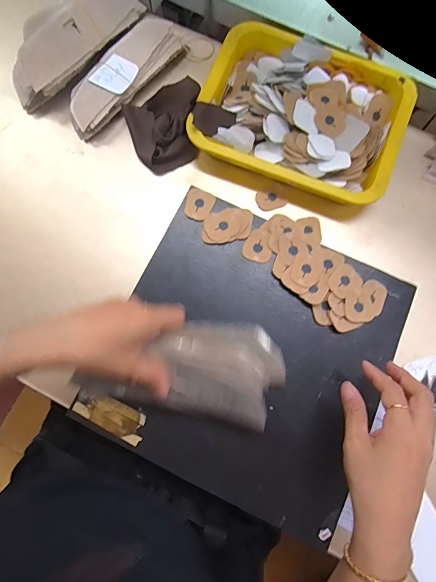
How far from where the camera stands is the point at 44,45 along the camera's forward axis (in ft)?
1.472

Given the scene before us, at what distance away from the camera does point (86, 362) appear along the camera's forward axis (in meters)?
0.299

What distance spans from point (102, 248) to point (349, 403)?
0.337 meters

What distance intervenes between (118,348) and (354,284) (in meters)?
0.271

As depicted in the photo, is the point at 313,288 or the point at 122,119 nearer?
the point at 313,288

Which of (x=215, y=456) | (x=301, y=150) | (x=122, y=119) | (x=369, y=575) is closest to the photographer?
(x=369, y=575)

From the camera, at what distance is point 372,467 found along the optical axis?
29.1 centimetres

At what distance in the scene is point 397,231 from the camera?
0.453m

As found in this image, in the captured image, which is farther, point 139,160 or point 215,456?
point 139,160

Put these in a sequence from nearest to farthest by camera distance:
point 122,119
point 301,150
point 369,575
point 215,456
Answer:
point 369,575, point 215,456, point 301,150, point 122,119

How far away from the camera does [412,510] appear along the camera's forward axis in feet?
0.931

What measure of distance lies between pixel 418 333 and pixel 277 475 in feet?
0.765

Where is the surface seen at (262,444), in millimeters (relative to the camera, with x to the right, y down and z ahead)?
(49, 167, 387)

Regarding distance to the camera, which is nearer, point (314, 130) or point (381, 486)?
point (381, 486)

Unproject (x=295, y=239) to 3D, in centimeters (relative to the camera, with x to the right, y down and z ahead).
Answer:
(9.2, -6.1, 42.2)

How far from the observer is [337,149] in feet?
1.438

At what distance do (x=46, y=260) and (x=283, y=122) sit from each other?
0.344 metres

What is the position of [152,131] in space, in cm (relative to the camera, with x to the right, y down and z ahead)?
(-8.5, -20.7, 46.1)

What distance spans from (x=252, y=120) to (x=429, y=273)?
29.3 centimetres

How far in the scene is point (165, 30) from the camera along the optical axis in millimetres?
486

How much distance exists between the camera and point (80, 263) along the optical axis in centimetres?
45.0

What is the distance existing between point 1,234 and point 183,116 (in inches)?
10.97

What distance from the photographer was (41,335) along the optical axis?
11.41 inches
